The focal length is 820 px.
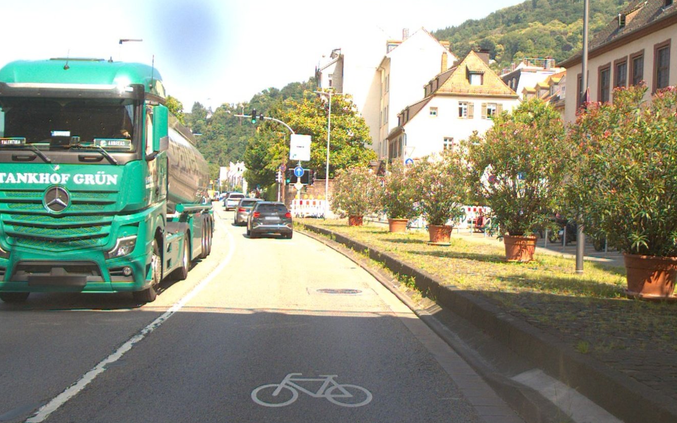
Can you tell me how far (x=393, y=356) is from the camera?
8595 millimetres

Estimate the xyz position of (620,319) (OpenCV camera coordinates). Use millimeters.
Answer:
(3029, 1102, 8820)

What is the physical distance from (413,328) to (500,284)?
223cm

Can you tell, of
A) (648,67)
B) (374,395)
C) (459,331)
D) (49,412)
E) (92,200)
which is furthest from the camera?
(648,67)

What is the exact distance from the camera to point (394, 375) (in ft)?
25.0

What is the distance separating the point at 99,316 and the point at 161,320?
3.55ft

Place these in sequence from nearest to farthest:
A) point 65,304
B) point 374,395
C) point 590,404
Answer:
point 590,404
point 374,395
point 65,304

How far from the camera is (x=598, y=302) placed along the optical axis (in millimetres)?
10547

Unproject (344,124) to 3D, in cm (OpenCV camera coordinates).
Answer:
(55, -741, 7278)

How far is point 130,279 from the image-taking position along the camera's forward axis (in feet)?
39.5

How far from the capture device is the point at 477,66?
7206 cm

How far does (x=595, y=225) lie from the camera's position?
1186cm

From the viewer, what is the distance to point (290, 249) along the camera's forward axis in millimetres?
28069

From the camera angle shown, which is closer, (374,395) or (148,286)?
(374,395)

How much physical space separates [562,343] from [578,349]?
0.95ft

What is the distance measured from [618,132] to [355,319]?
4347 mm

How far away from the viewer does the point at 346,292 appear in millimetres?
14983

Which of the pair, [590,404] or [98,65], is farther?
[98,65]

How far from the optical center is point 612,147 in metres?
11.1

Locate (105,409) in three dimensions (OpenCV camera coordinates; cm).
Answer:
(-180, 146, 634)

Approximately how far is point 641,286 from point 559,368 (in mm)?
5476

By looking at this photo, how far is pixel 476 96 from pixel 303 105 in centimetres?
1549

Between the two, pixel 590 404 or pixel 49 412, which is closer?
pixel 590 404
